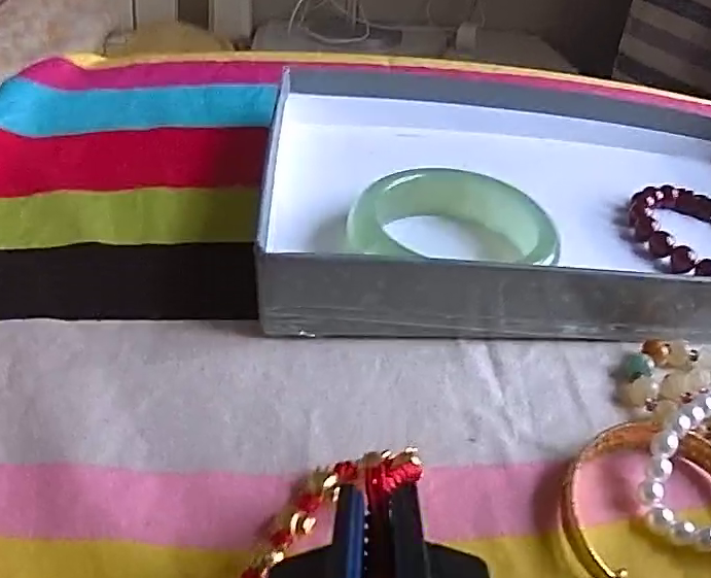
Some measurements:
depth diff the point at (255,101) - the point at (101,361) (metres) ... 0.167
depth diff the point at (700,329) - the point at (178,416) (metres) ... 0.032
depth diff the point at (135,474) - the point at (454,573) (metres) ... 0.068
